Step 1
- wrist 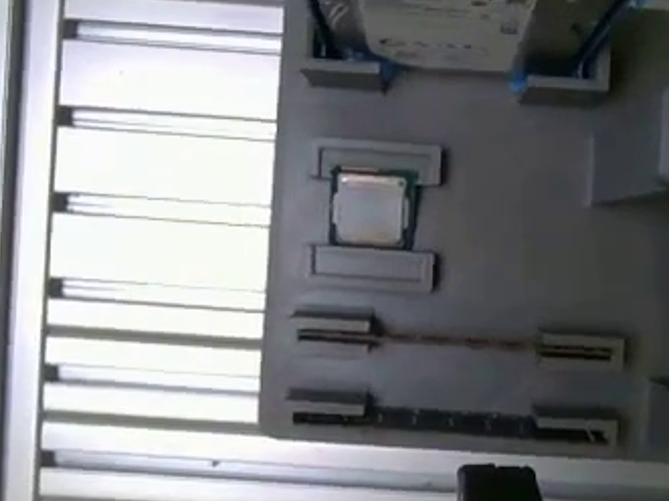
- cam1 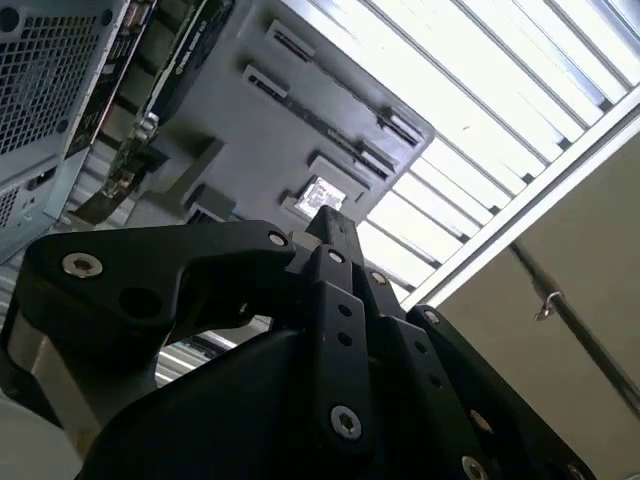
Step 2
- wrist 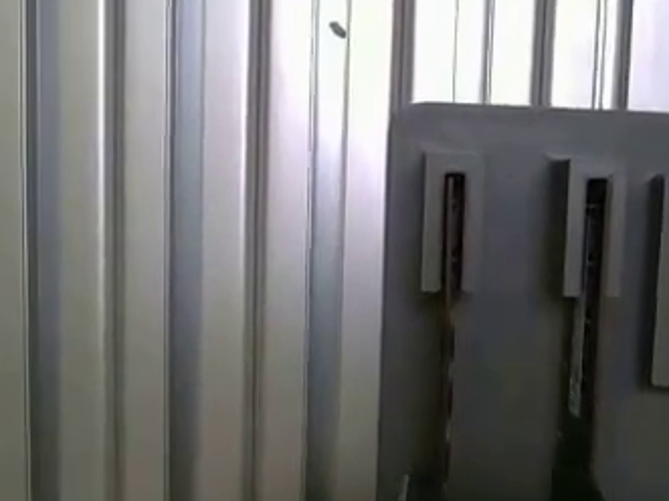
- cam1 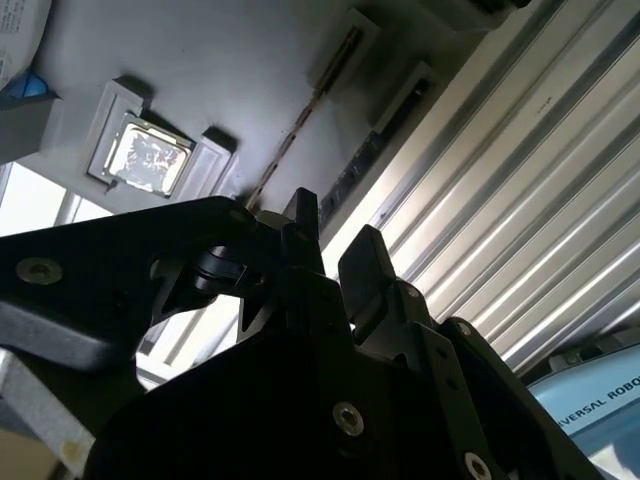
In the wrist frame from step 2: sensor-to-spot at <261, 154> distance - 0.231 m
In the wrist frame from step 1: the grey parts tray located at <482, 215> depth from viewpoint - 0.353 m
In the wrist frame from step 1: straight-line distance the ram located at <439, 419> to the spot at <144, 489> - 0.142 m
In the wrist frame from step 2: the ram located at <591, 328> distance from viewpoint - 0.212 m
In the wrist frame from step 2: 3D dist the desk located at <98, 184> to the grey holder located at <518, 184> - 0.118 m
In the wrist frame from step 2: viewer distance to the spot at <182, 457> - 0.239 m
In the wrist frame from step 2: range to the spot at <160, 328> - 0.237 m
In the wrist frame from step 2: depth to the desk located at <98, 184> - 0.236 m
